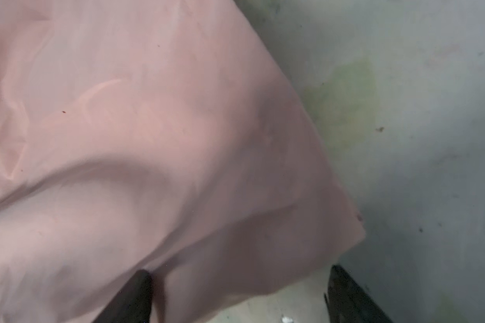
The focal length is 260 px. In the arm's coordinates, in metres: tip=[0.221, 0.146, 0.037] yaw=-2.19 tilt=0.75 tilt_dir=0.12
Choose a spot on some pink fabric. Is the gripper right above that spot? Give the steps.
Pink fabric: at (92, 140)
Going straight down, the gripper lands at: (262, 256)
Offset right in the picture ≈ -0.094 m
Offset up in the picture ≈ 0.048 m
Picture right, in the arm's axes = (cos(yaw), sin(yaw)) = (cos(-2.19), sin(-2.19)) = (-0.580, -0.814)
Picture up, in the arm's axes = (-sin(yaw), cos(yaw)) = (0.814, -0.580)
Move = offset right · picture right + offset up · picture up = -0.094 · (-0.580, -0.814) + 0.048 · (0.814, -0.580) = (0.094, 0.049) m
Target = tip + move = (0.221, 0.146) + (0.094, 0.049) = (0.315, 0.195) m
Length of the move = √(0.094² + 0.049²) = 0.106 m
Lined up (within 0.02 m)? 0.106 ≥ 0.02, so no
